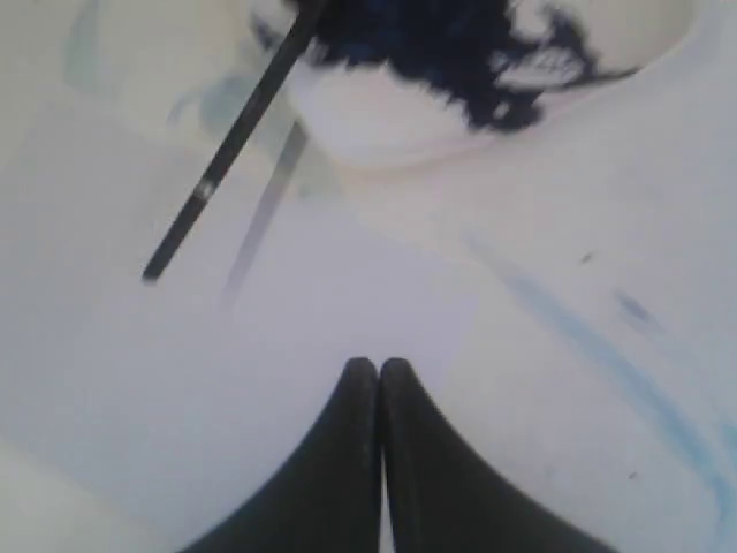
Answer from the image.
<question>Figure out if the end effector must move up or down in its own image frame to point at the long thin black-handled paintbrush at column 297, row 39. Tell me briefly.</question>
<answer>In the picture, up.</answer>
<question>In which lateral direction, left or right, does the long thin black-handled paintbrush at column 297, row 39 sit relative to the gripper? Tell me briefly.</question>
<answer>Left, no doubt.</answer>
<question>Along the tool's pointing axis, how far past the tip is the long thin black-handled paintbrush at column 297, row 39? Roughly is fine. Tell me briefly.</question>
<answer>27 centimeters more.</answer>
